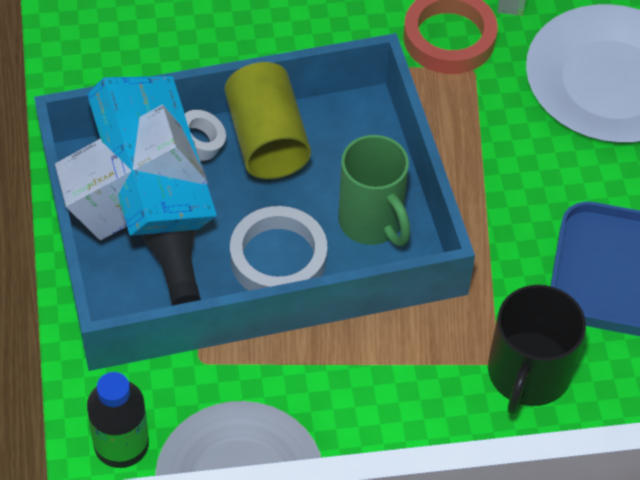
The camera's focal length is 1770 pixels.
(1) The box at <141, 189> — depth in centimeters?
Solution: 176 cm
(2) The spot at pixel <221, 285> — depth in centimeters?
Solution: 184 cm
(3) The spot at pixel <366, 109> — depth in centimeters?
Solution: 198 cm
(4) The bottle at <118, 421> — depth in centimeters?
Solution: 166 cm
